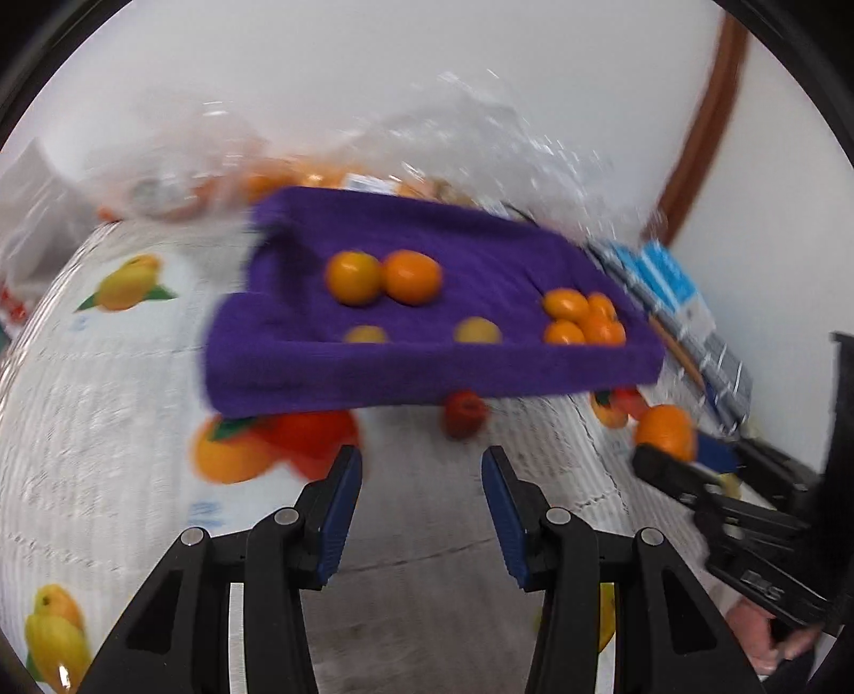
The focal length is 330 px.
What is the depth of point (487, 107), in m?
0.346
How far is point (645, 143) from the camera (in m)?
0.416
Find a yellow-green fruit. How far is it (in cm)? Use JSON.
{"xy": [475, 329], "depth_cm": 19.3}
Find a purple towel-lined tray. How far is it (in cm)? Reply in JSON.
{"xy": [277, 353], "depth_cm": 12.2}
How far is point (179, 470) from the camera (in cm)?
11.0
